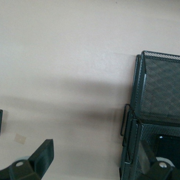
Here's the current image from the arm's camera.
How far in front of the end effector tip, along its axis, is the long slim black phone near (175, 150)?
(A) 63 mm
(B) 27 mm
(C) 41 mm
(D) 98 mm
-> D
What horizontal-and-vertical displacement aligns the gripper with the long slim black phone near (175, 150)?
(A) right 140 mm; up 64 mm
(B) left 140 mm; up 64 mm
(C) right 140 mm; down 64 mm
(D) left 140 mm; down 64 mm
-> C
